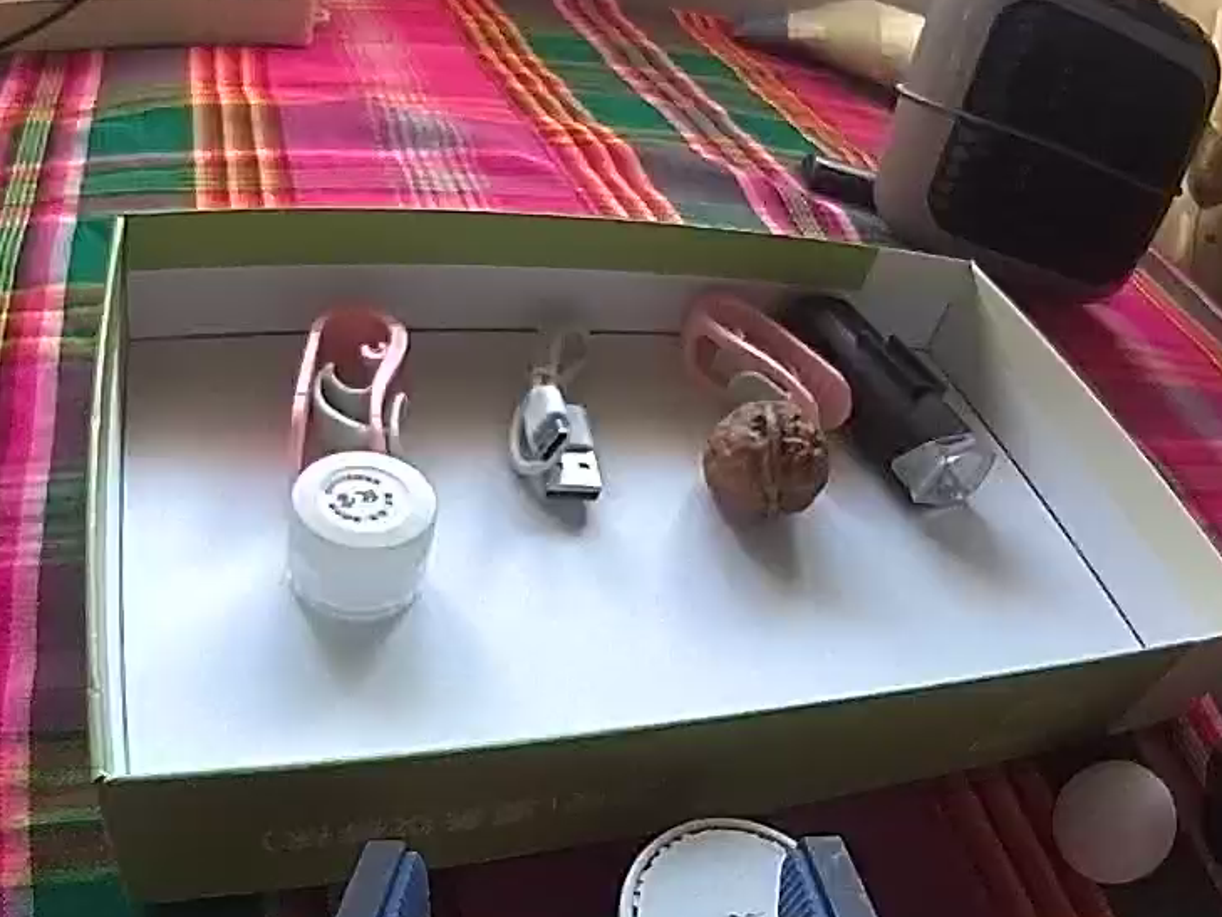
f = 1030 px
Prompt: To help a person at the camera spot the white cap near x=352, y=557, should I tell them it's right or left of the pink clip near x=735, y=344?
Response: left

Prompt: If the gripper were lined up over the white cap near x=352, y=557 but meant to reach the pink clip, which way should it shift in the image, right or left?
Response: right

